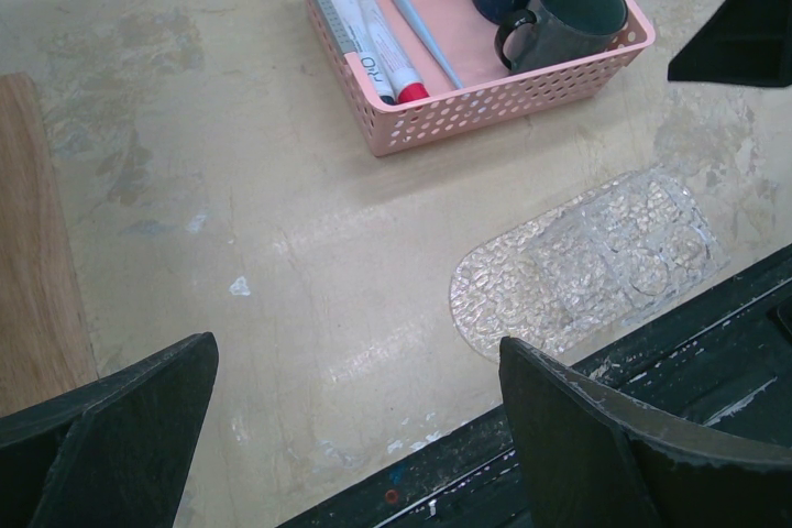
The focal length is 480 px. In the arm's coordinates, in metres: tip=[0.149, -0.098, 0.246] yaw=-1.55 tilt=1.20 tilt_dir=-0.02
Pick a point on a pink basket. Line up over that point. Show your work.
Pink basket: at (502, 96)
Spot straight below the gripper: (333, 404)
Error right in the picture ≈ 0.140 m
Error up in the picture ≈ 0.265 m
Picture right, in the arm's axes = (cos(yaw), sin(yaw)) = (cos(-1.55), sin(-1.55)) = (0.021, -1.000)
Picture up, in the arm's axes = (-sin(yaw), cos(yaw)) = (1.000, 0.021)
Move = error right · picture right + error up · picture up = 0.140 · (0.021, -1.000) + 0.265 · (1.000, 0.021) = (0.268, -0.134) m
Target = tip + move = (0.149, -0.098) + (0.268, -0.134) = (0.417, -0.232) m
Distance to move = √(0.268² + (-0.134)²) = 0.300 m
Already lined up (within 0.02 m)? 0.300 ≥ 0.02, so no
